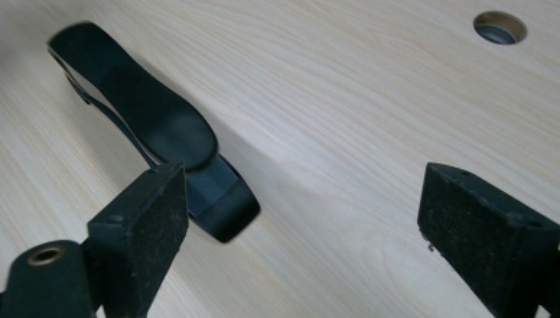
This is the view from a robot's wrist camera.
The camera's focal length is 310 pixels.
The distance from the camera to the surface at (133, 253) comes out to 6.4 centimeters.
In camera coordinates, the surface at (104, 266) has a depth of 6.3 centimeters.
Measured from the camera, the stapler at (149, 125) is 18.3 centimeters away.
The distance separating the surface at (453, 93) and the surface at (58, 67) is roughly 38.6 centimeters.
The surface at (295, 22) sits 33.1 centimeters from the camera.
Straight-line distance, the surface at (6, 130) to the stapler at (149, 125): 20.0 centimeters.
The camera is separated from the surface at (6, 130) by 28.1 centimeters.
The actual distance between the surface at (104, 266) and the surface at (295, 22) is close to 31.9 centimeters.
